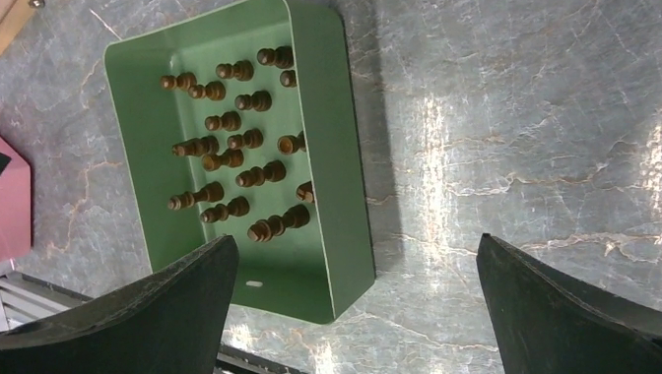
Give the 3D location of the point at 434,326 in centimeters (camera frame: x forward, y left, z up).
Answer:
(29.3, -7.4, -9.9)

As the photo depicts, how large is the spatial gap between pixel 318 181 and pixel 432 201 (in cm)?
7.7

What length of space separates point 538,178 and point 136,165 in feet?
0.981

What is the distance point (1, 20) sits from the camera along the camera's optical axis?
485mm

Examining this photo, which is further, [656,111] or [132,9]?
[132,9]

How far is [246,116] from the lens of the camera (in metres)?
0.347

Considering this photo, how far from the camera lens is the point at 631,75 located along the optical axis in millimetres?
199

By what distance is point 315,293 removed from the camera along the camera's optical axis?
30.4 centimetres

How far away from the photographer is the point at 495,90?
9.34 inches

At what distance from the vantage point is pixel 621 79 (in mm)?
202

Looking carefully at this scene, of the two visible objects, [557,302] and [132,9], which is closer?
[557,302]

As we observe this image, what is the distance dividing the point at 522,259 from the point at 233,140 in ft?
0.826

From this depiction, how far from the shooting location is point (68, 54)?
46.9 cm

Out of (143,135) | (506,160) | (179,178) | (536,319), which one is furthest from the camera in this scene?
(179,178)

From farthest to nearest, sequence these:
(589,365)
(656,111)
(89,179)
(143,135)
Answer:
(89,179)
(143,135)
(656,111)
(589,365)

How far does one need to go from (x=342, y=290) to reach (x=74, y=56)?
15.44 inches

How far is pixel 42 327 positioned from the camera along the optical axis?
0.262ft

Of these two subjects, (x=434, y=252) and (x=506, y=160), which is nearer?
(x=506, y=160)

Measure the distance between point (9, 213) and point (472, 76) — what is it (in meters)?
0.608

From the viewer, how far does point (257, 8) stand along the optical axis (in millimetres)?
266

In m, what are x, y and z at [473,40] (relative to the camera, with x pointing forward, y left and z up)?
(0.238, -0.082, 0.084)

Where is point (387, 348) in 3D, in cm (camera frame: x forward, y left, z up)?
(32.1, -4.4, -12.5)

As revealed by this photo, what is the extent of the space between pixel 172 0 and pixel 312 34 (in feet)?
0.586
